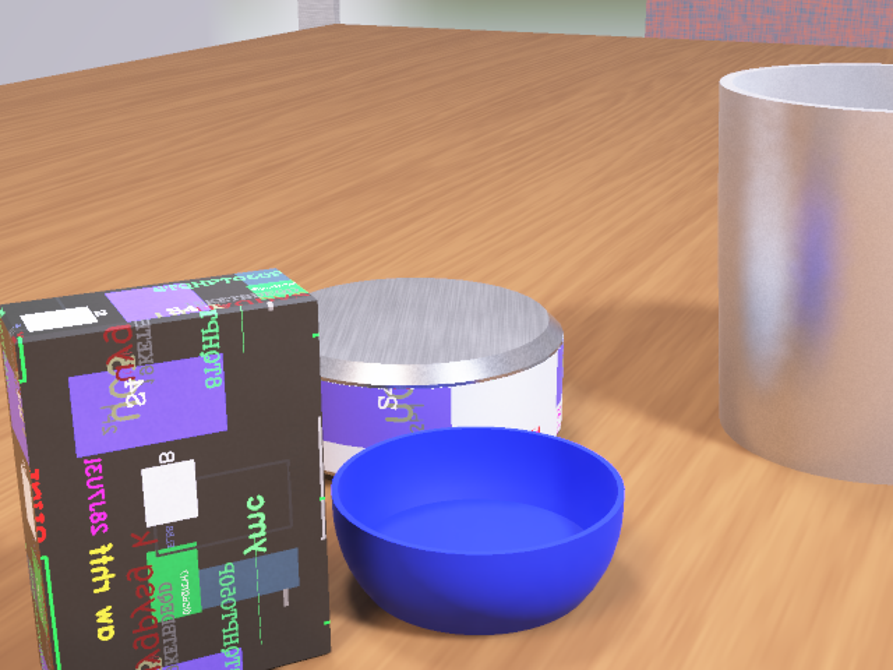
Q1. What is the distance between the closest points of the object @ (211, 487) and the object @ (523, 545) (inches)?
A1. About 0.4 inches

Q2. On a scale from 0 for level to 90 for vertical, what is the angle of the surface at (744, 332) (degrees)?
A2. About 86°

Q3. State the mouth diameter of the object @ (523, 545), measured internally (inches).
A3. About 2.5 inches

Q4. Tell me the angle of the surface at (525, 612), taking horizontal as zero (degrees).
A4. About 67°

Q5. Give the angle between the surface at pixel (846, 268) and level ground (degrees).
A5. About 86°

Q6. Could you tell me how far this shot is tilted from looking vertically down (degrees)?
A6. About 71°

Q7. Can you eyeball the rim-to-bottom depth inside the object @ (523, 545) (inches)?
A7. About 0.7 inches

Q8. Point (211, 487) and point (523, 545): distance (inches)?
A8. About 3.4 inches

